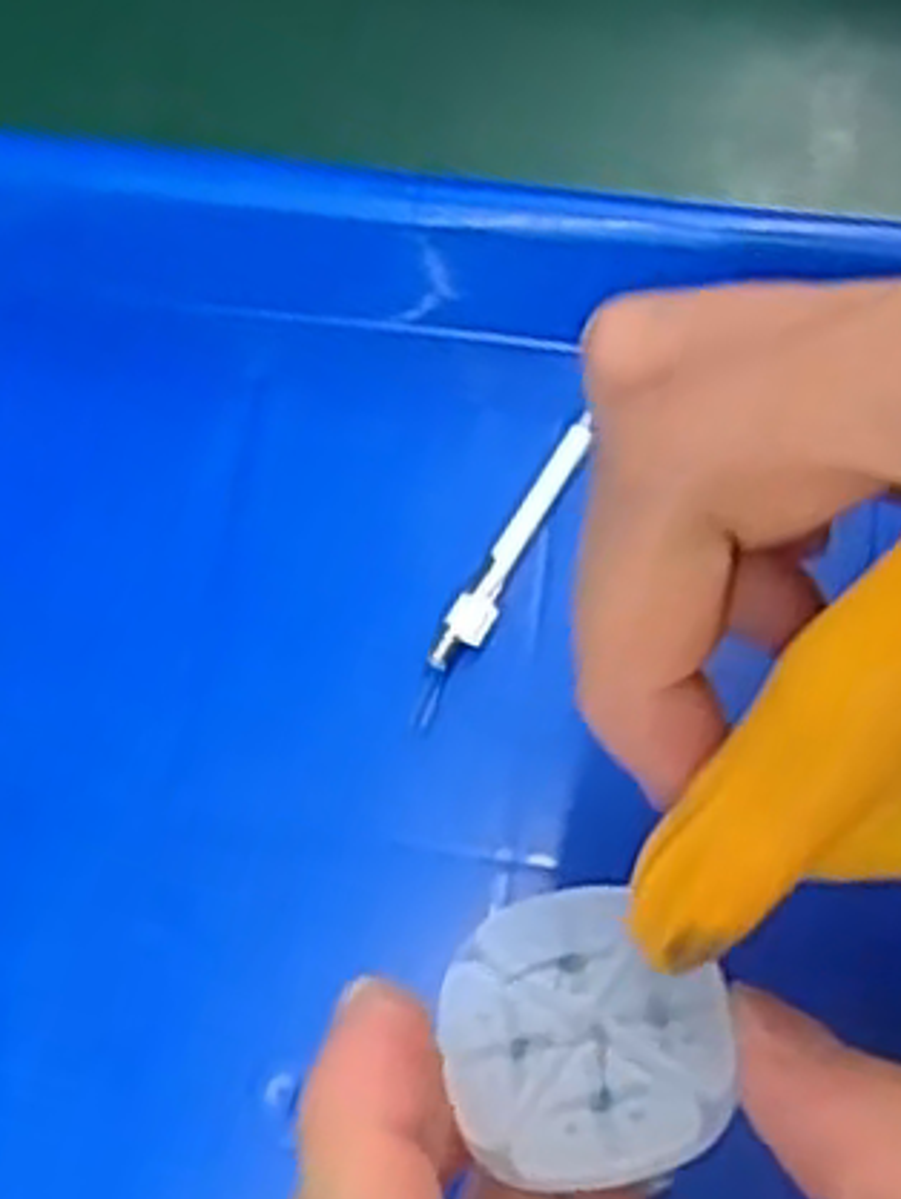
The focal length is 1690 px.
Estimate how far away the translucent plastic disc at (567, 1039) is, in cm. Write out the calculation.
Opposite edges: (585, 885), (585, 1192)
Real span ≈ 3.7 cm
Span in pixels = 1192 - 885 = 307 px
Depth = focal length × real span / span in pixels = 1690 × 3.7 / 307 = 20.4 cm
